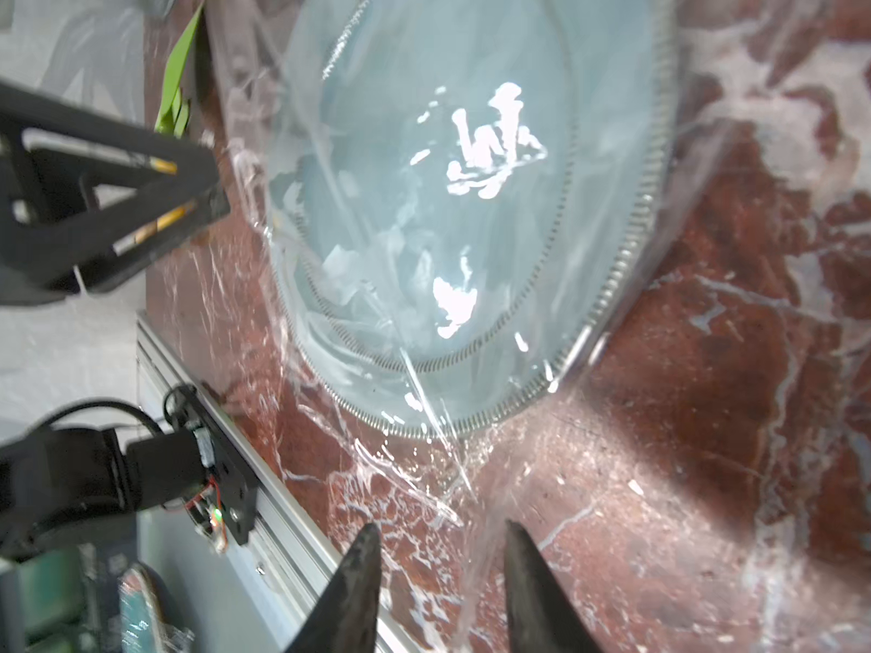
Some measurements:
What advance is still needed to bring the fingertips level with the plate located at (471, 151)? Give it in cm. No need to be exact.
10
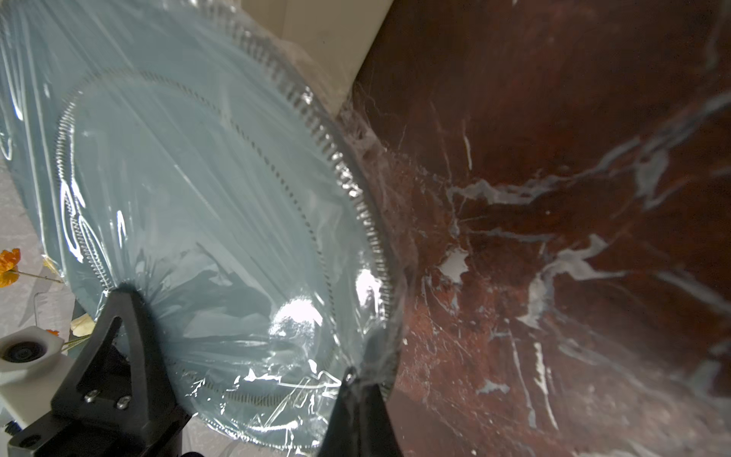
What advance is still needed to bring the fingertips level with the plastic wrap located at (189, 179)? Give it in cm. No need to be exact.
3
